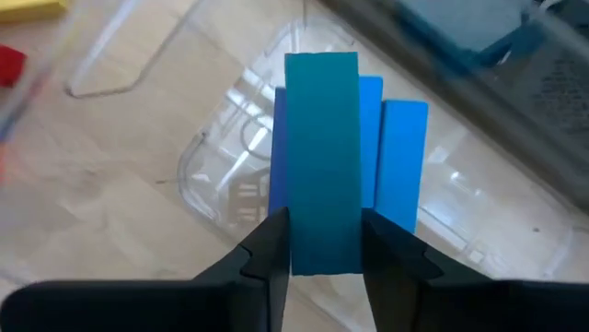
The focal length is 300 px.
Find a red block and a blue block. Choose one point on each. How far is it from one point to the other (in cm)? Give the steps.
Red block: pixel (13, 58), depth ≈ 18.2 cm
Blue block: pixel (406, 113), depth ≈ 16.5 cm
Difference in the image plane ≈ 23.8 cm
Depth difference = 18.2 − 16.5 = 1.7 cm
Straight-line distance = √(difference in the image plane² + depth difference²) = √(23.8² + 1.7²) = 23.9 cm
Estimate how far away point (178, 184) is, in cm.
18.8
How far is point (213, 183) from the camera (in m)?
0.187
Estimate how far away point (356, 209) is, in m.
0.095
